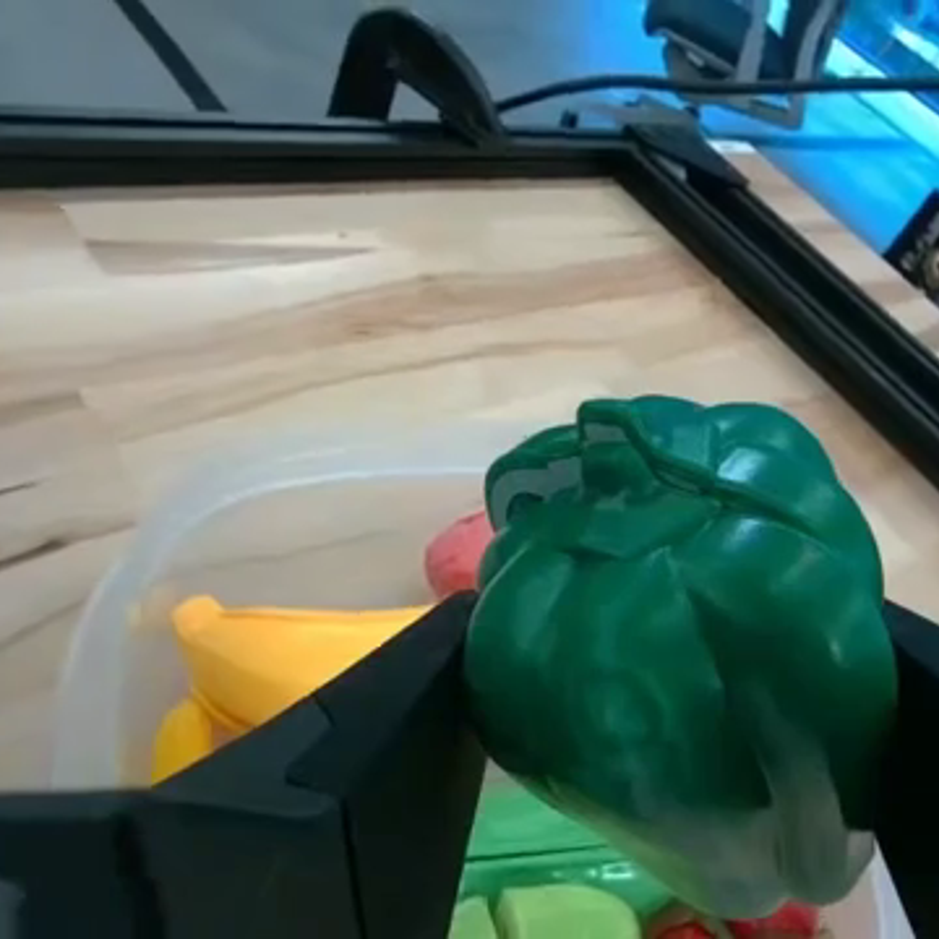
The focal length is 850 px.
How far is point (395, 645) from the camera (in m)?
0.088
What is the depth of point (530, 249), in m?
0.408
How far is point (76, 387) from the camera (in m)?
0.247
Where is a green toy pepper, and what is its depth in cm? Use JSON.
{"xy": [682, 650], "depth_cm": 8.0}
